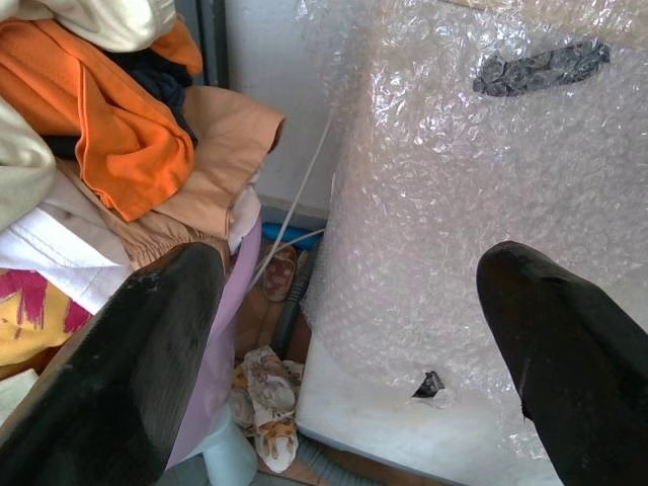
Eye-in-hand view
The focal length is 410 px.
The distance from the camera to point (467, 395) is 13 inches.
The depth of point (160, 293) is 3 inches.
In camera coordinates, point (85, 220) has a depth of 9 inches.
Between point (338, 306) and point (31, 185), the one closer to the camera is point (31, 185).
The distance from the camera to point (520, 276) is 3 inches.
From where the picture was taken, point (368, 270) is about 12 inches away.
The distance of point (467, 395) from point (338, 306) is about 5 inches.
